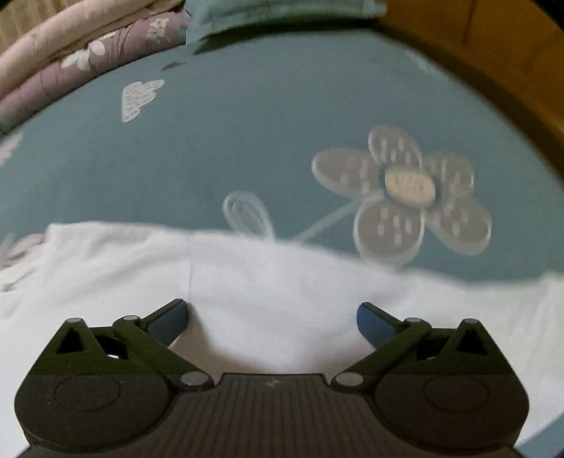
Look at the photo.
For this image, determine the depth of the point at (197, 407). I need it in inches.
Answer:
It's about 1.9 in away.
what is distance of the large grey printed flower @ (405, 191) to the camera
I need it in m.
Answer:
About 0.193 m from the camera.
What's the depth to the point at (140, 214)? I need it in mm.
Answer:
About 187 mm from the camera.
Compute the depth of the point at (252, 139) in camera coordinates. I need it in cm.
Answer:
Approximately 22.7 cm.
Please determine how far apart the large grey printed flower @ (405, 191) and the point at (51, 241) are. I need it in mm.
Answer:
approx 308 mm
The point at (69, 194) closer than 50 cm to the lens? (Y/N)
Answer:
Y
